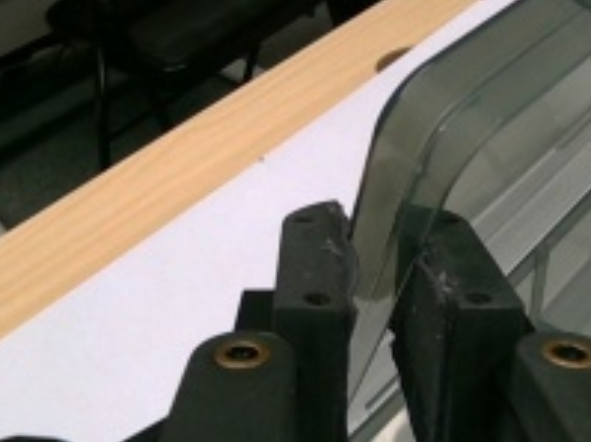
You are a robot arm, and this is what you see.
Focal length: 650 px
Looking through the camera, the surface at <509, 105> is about 89mm away.
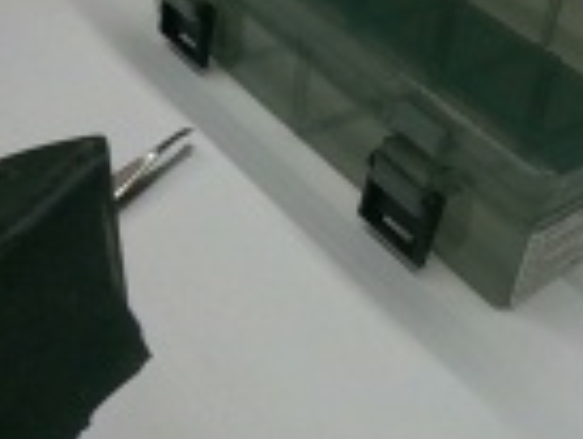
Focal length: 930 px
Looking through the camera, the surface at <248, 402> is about 232mm away.
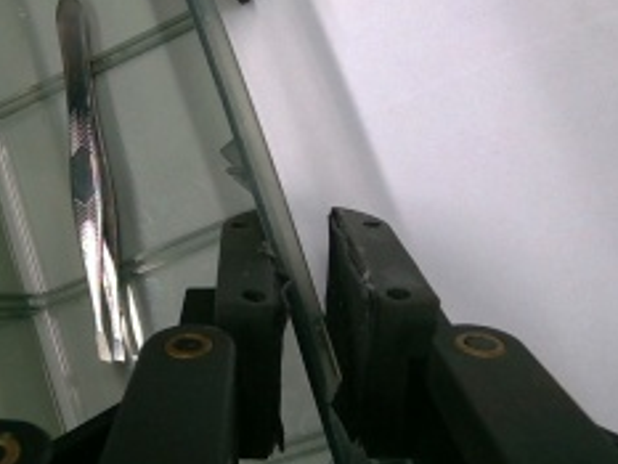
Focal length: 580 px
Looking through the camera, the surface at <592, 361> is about 111mm away.
